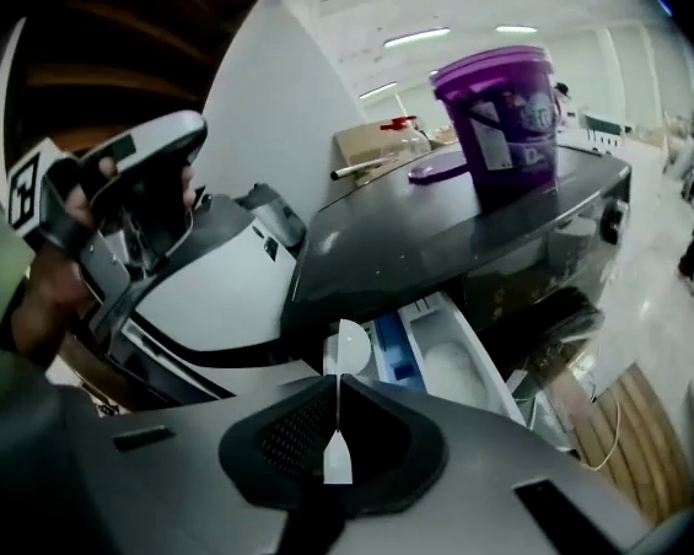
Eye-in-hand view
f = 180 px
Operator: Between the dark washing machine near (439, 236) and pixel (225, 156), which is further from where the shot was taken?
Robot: Pixel (225, 156)
